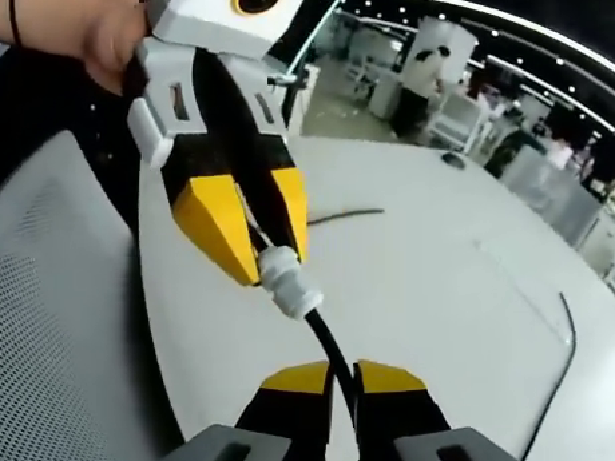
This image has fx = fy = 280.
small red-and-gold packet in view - NO
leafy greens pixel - Leafy greens not found
